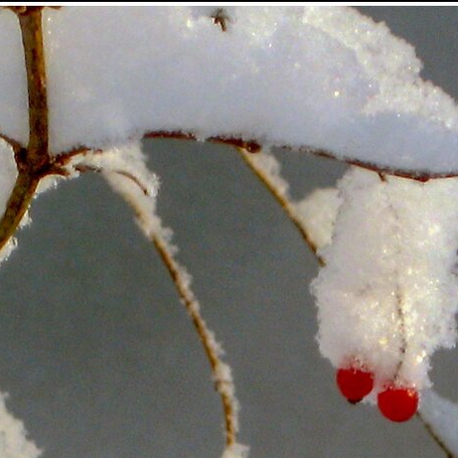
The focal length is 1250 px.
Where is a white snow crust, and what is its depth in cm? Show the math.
Position in the image: (395, 270)
Opposite edges: (376, 383), (421, 183)
Apparent size = √((421 - 376)² + (383 - 183)²) = 205 px
Real size ≈ 4.1 cm
Depth = focal length · real size / apparent size = 1250 · 4.1 / 205 = 25.0 cm
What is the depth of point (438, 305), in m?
0.250
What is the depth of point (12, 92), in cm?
23.1
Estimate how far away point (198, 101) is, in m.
0.225
